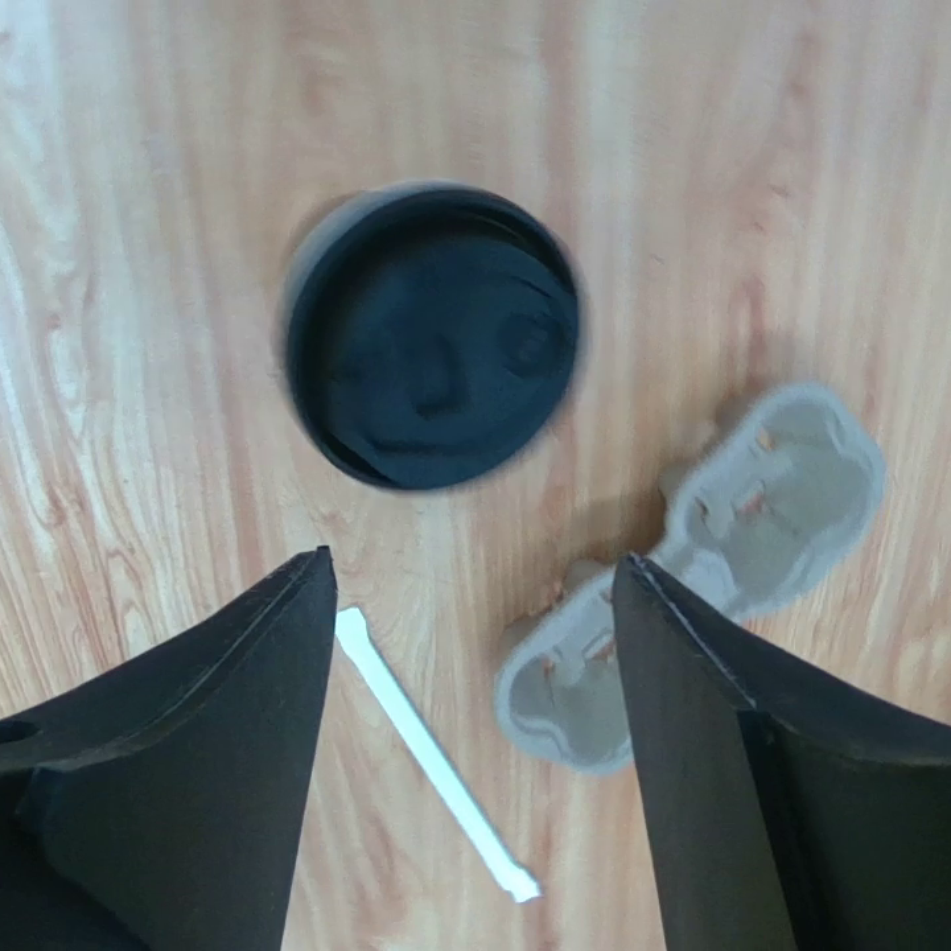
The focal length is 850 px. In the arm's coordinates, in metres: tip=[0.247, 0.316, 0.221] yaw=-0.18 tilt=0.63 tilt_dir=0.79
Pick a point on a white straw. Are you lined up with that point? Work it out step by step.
White straw: at (509, 873)
Going straight down, the gripper lands at: (353, 426)
Error right in the picture ≈ 0.100 m
Error up in the picture ≈ -0.321 m
Picture right, in the arm's axes = (cos(yaw), sin(yaw)) = (cos(-0.18), sin(-0.18)) = (0.984, -0.179)
Picture up, in the arm's axes = (-sin(yaw), cos(yaw)) = (0.179, 0.984)
Move = error right × picture right + error up × picture up = 0.100 × (0.984, -0.179) + (-0.321) × (0.179, 0.984) = (0.041, -0.334) m
New position = tip + move = (0.247, 0.316) + (0.041, -0.334) = (0.288, -0.018) m
Distance to move = √(0.041² + (-0.334)²) = 0.337 m
Lined up (within 0.02 m)? 0.337 ≥ 0.02, so no
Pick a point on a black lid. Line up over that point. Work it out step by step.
Black lid: at (432, 305)
Going straight down, the gripper lands at: (353, 426)
Error right in the picture ≈ 0.023 m
Error up in the picture ≈ 0.030 m
Picture right, in the arm's axes = (cos(yaw), sin(yaw)) = (cos(-0.18), sin(-0.18)) = (0.984, -0.179)
Picture up, in the arm's axes = (-sin(yaw), cos(yaw)) = (0.179, 0.984)
Move = error right × picture right + error up × picture up = 0.023 × (0.984, -0.179) + 0.030 × (0.179, 0.984) = (0.028, 0.025) m
New position = tip + move = (0.247, 0.316) + (0.028, 0.025) = (0.275, 0.341) m
Distance to move = √(0.028² + 0.025²) = 0.038 m
Lined up to begin with (within 0.02 m)? 0.038 ≥ 0.02, so no
